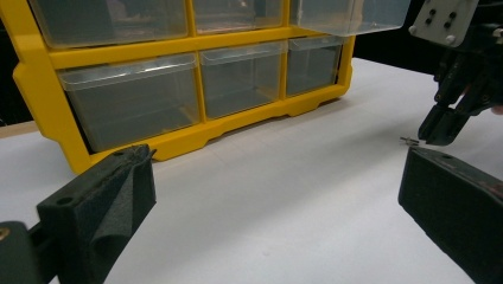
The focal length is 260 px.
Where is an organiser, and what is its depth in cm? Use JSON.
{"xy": [118, 95], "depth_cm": 23.8}
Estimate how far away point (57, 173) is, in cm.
26.7
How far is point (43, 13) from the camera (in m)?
0.189
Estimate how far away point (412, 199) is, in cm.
8.4
